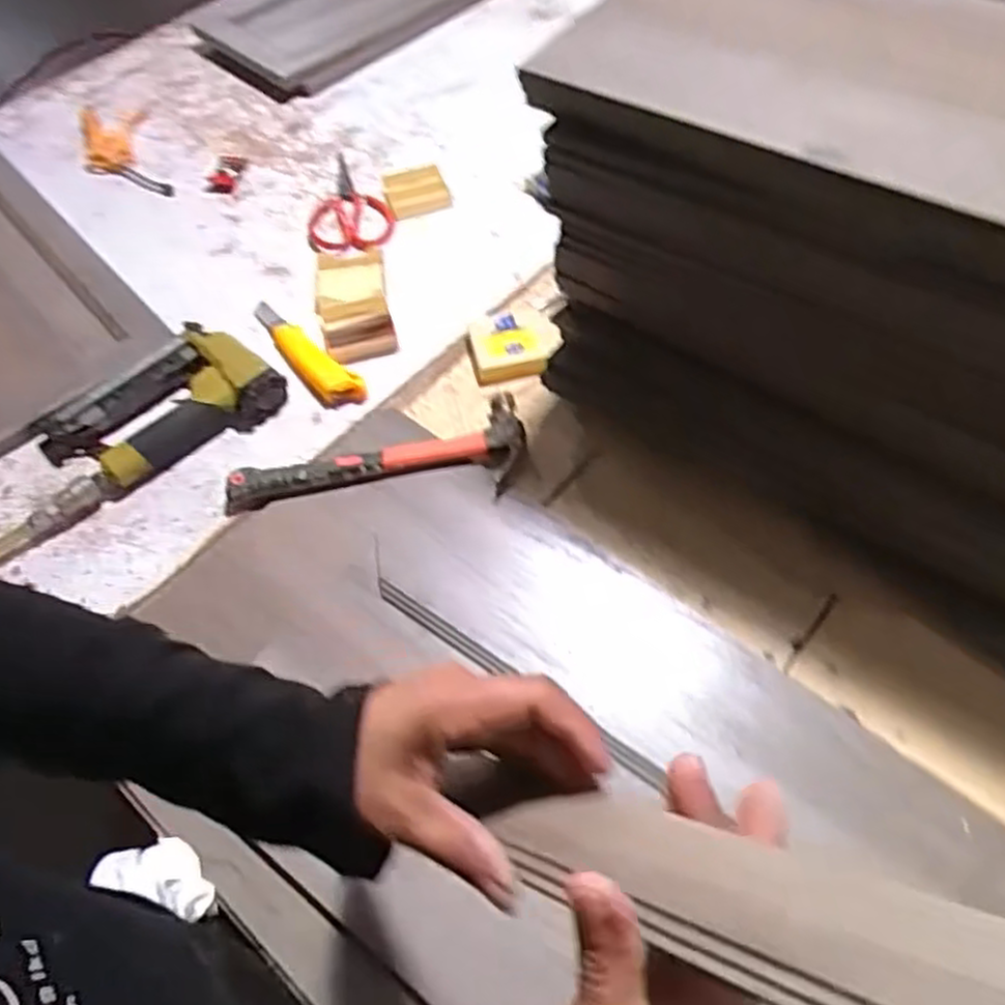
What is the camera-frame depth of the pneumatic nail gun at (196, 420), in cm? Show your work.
Opposite edges: (29, 519), (287, 385)
Physical span parallel to the image plane ≈ 26.9 cm
Span in the image = √((287 − 29)² + (519 − 385)²) = 291 px
Focal length ≈ 810 px
Distance from the camera = focal length × physical span ÷ span in the image = 810 × 26.9 ÷ 291 = 74.9 cm
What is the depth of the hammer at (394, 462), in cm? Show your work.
Opposite edges: (224, 513), (524, 426)
Physical span parallel to the image plane ≈ 27.9 cm
Span in the image = √((524 − 224)² + (513 − 426)²) = 312 px
Distance from the camera = focal length × physical span ÷ span in the image = 810 × 27.9 ÷ 312 = 72.4 cm
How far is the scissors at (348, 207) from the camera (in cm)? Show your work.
Opposite edges: (339, 152), (339, 253)
Physical span parallel to the image plane ≈ 11.8 cm
Span in the image = 253 − 152 = 101 px
Distance from the camera = focal length × physical span ÷ span in the image = 810 × 11.8 ÷ 101 = 94.6 cm
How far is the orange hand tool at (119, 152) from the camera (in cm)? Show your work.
Opposite edges: (80, 112), (173, 194)
Physical span parallel to the image plane ≈ 15.4 cm
Span in the image = √((173 − 80)² + (194 − 112)²) = 124 px
Distance from the camera = focal length × physical span ÷ span in the image = 810 × 15.4 ÷ 124 = 100.6 cm
